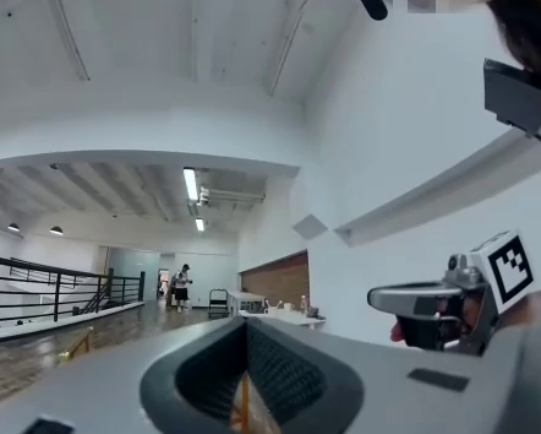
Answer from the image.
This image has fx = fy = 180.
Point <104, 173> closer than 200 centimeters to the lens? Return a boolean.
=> false
